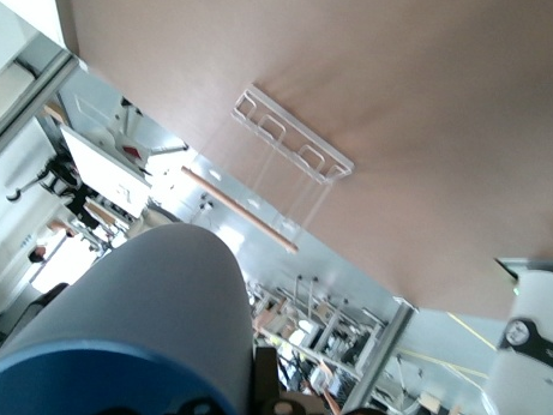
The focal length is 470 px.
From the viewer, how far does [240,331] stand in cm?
15.0

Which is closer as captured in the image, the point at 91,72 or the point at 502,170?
the point at 502,170

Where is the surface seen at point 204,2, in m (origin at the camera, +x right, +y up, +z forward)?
(-0.101, 0.287, 0.649)

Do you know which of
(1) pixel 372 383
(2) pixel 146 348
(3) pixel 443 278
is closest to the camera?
(2) pixel 146 348

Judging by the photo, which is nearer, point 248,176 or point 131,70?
point 131,70

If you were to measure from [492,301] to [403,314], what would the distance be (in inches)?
17.30

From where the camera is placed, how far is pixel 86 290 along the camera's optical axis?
0.133m

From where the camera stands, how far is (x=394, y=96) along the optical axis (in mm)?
593

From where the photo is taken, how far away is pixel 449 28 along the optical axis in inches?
17.78

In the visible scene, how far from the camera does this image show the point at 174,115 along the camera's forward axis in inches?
44.67

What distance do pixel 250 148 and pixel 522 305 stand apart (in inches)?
23.67

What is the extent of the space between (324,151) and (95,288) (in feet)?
2.354

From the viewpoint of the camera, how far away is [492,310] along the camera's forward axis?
1.060 m

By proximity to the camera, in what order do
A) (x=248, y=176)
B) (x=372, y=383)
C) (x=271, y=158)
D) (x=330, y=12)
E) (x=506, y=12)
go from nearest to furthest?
(x=506, y=12) → (x=330, y=12) → (x=271, y=158) → (x=248, y=176) → (x=372, y=383)

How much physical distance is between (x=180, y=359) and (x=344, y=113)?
61.9 cm

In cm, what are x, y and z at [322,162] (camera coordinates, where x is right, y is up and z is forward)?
(8.5, 8.4, 86.9)

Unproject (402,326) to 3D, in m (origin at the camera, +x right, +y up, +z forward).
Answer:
(0.392, -0.371, 1.435)

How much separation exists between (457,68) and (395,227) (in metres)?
0.508

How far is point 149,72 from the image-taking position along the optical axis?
3.238 feet

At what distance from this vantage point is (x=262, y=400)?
0.411ft

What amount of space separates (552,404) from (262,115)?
64.7cm

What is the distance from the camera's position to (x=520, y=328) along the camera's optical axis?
722mm

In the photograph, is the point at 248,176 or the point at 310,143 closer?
the point at 310,143
